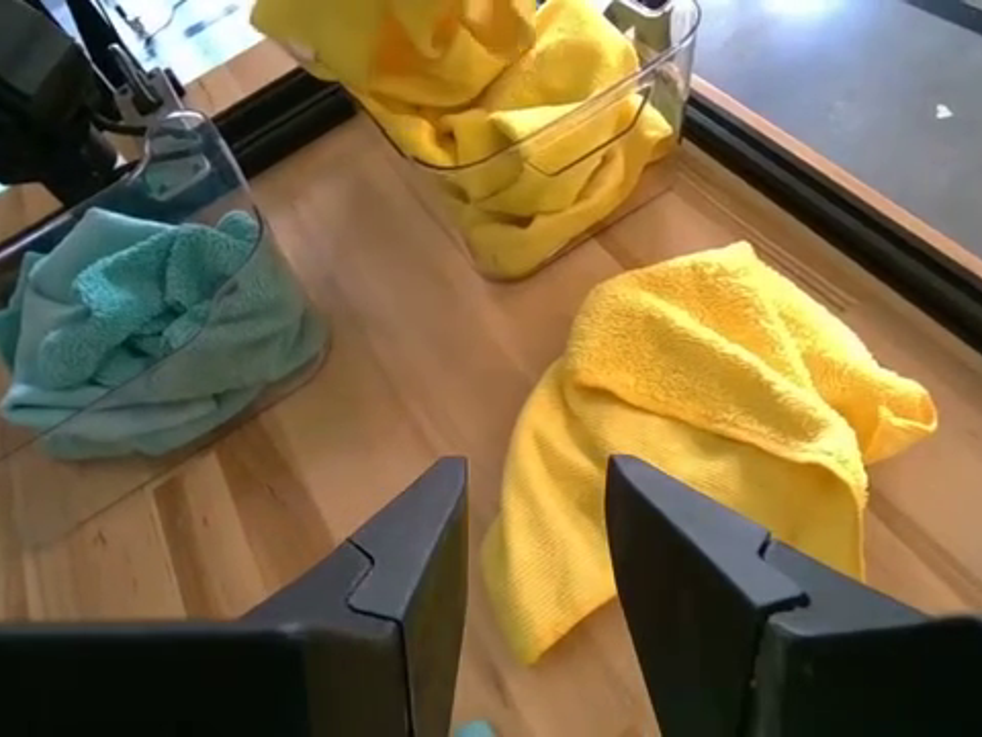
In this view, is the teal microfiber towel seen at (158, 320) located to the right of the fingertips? no
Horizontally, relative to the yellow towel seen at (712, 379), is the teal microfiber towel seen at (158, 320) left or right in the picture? left
